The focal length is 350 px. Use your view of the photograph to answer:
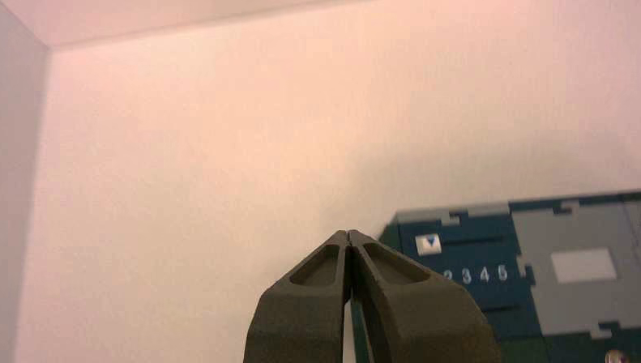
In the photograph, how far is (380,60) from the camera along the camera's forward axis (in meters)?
0.462

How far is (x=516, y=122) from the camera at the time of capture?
1.392 feet

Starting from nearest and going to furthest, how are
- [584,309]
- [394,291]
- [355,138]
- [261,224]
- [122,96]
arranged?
1. [394,291]
2. [584,309]
3. [261,224]
4. [355,138]
5. [122,96]

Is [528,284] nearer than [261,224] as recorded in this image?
Yes

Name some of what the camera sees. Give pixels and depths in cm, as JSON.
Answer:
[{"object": "top slider", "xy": [429, 244], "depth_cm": 29.0}]

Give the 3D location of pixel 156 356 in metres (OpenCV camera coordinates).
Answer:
(-0.165, 0.177, 0.353)

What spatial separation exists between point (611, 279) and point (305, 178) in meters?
0.298

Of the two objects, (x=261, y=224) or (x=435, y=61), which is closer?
(x=261, y=224)

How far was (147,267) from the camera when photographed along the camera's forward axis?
1.256 feet

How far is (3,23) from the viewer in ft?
1.409

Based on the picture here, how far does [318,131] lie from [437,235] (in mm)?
201

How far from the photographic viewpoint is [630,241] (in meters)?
0.289

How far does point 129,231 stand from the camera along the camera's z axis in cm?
39.7

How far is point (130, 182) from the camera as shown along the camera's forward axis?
417mm

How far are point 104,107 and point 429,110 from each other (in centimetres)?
41.6

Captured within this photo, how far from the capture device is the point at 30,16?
45.3 cm

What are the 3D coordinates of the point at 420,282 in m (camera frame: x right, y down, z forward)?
(0.025, 0.025, 0.087)

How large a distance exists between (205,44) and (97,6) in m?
0.139
